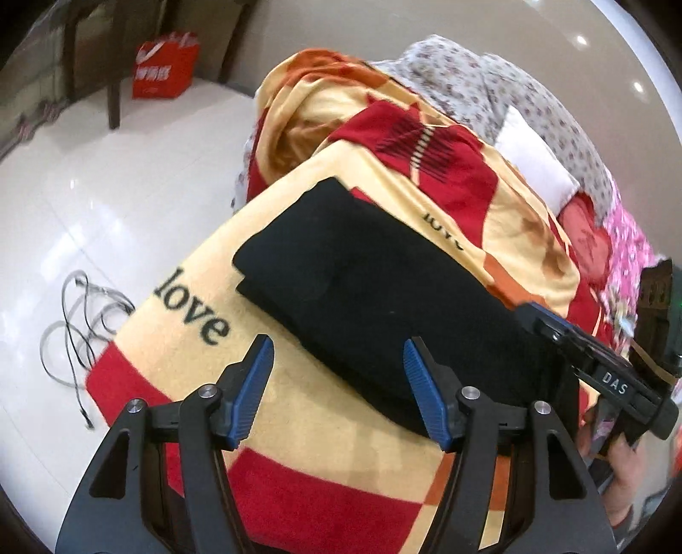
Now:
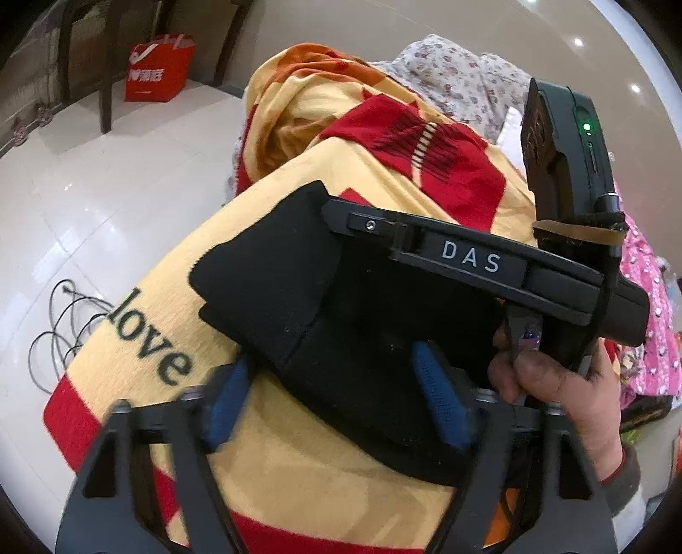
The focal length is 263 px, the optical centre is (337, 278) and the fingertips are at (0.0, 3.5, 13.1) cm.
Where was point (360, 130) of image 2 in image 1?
[364, 133]
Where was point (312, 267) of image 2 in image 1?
[327, 250]
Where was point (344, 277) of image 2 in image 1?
[351, 259]
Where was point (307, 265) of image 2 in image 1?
[323, 248]
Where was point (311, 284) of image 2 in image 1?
[326, 266]
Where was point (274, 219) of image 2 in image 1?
[295, 212]
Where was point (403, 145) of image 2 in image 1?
[403, 147]
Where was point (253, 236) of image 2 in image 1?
[281, 224]
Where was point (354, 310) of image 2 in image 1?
[361, 287]
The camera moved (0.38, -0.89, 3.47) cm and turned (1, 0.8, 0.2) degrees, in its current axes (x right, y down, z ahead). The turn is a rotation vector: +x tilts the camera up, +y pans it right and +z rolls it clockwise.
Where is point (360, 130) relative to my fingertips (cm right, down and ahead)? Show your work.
Same point in image 1: (364, 133)
Lens distortion: too large to triangulate
Depth by eye ≈ 26.9 cm
Right of the camera ≈ 2.6 cm
Down from the camera ≈ -17.2 cm
From the fingertips = (right, down, depth) − fingertips = (2.6, -17.2, 26.9) − (0.0, 3.5, 13.1) = (2.6, -20.7, 13.8) cm
Would the fingertips close on that exact spot? no
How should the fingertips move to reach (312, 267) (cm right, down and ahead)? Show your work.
Same point in image 1: (327, 250)
Lens distortion: small
With the camera's turn undone = (327, 250) rotated by (-1, -0.8, -0.2) degrees = (323, 255)
Shift in y = 255 − 267 = -12 px
Pixels from centre = 255 − 278 = -23 px
Depth = (focal length × move down − pixels from centre × move ahead) / shift = (263 × (-0.89) − (-23) × 3.47) / (-12) = (-234.07 − (-79.81)) / (-12) = -154.26 / (-12) = 12.9 cm
Right of the camera = (x − centre x) × depth / focal length = (312 − 337) × 12.9 / 263 = -1.2 cm
Down from the camera = (y − centre y) × depth / focal length = (267 − 278) × 12.9 / 263 = -0.5 cm
From the fingertips = (right, down, depth) − fingertips = (-1.2, -0.5, 12.9) − (0.0, 3.5, 13.1) = (-1.2, -4.0, -0.2) cm
Would the fingertips close on that exact spot? no
